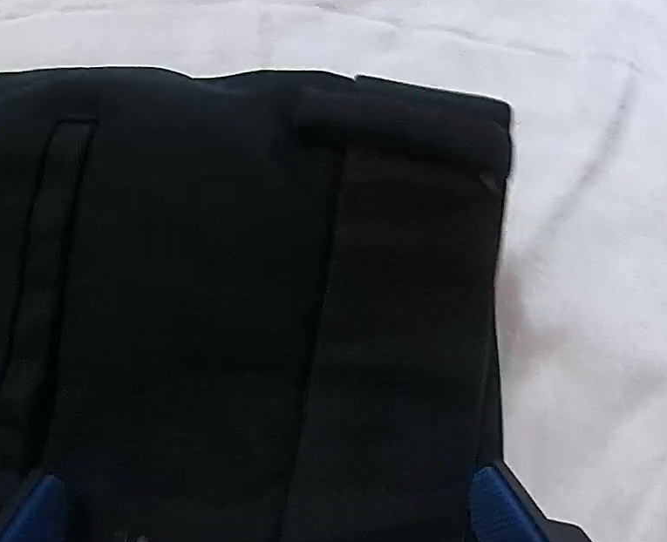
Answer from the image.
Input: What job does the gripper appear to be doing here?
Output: It seems to be handling or folding a dark garment laid out on a sheet.
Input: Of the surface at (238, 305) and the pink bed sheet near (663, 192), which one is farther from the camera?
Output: Of the two, the pink bed sheet near (663, 192) and the surface at (238, 305), the farther is the pink bed sheet near (663, 192).
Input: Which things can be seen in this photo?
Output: A black garment or piece of fabric, a pale sheet beneath it, and two gripper fingers with blue pads.
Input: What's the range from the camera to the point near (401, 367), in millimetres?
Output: The estimated depth of the point near (401, 367) from the camera is 117 mm.
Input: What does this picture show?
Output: It shows a dark, folded piece of clothing or cloth lying on a pale, slightly wrinkled sheet, with the tips of a gripper at the bottom edge.
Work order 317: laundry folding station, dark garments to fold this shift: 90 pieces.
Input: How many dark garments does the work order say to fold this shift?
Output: The work order says to fold 90 pieces.
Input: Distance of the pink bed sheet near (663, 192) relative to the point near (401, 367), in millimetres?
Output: distance from the point near (401, 367) to the pink bed sheet near (663, 192) is roughly 185 mm
